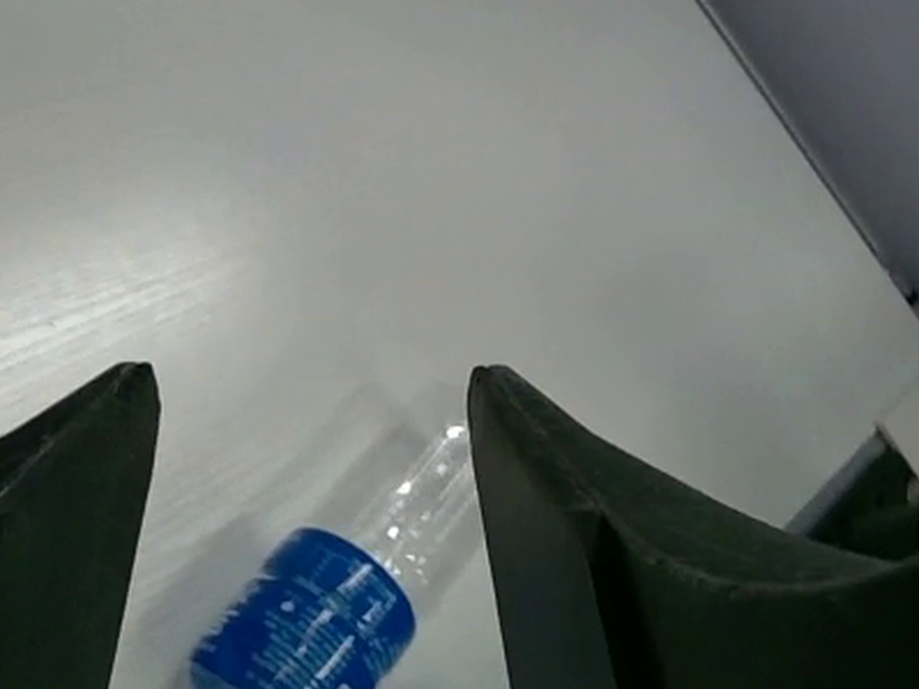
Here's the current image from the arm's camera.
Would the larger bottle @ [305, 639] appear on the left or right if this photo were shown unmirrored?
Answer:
left
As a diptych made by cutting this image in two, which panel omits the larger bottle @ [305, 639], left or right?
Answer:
right
